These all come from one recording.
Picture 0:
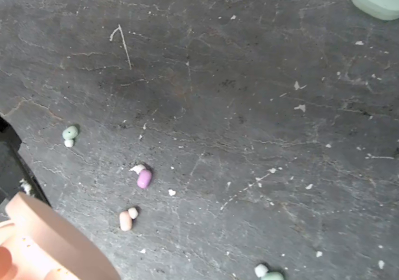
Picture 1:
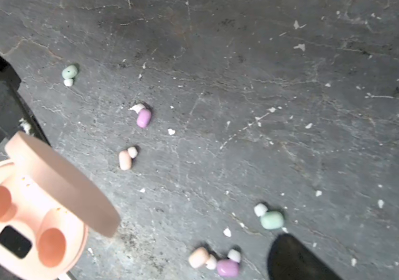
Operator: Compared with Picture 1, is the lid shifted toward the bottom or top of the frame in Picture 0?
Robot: bottom
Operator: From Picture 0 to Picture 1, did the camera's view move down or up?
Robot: down
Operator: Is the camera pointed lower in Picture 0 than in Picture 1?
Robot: no
